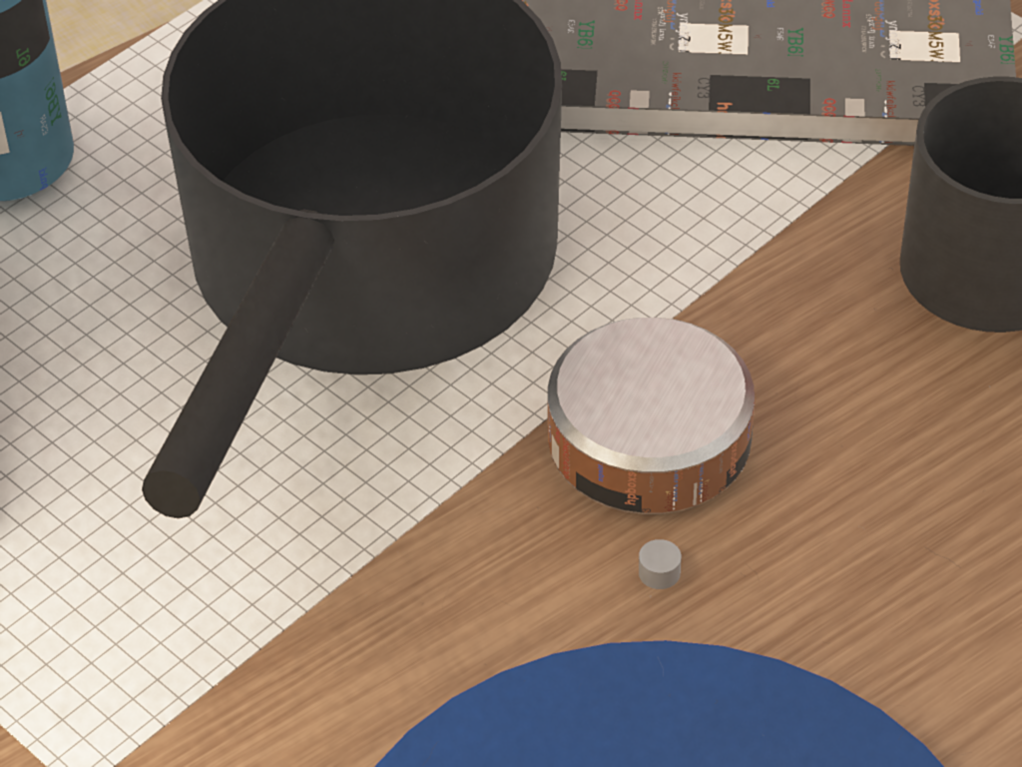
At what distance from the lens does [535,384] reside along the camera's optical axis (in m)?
1.124

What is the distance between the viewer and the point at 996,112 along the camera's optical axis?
1.148 metres

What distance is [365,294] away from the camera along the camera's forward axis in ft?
3.580

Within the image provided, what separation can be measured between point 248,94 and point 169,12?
1.520 m

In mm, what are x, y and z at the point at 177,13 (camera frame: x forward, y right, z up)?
(2676, -340, 376)

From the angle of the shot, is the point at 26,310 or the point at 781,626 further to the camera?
the point at 26,310

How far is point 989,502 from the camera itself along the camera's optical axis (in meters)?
1.077

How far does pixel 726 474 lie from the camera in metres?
1.070

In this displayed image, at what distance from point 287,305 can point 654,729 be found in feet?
0.707

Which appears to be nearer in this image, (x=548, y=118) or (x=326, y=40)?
(x=548, y=118)

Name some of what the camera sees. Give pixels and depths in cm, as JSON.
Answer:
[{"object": "pot", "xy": [354, 150], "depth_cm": 121.9}, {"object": "can", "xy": [650, 415], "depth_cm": 106.5}]

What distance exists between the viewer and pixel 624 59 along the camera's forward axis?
48.74 inches

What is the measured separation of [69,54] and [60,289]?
1.517m

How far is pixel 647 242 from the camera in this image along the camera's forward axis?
1.181 m

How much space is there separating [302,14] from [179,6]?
60.42 inches

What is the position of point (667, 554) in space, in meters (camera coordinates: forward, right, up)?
(1.048, 0.062, -0.068)

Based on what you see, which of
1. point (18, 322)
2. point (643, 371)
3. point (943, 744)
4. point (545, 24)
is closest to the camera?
point (943, 744)

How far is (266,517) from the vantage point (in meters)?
1.078
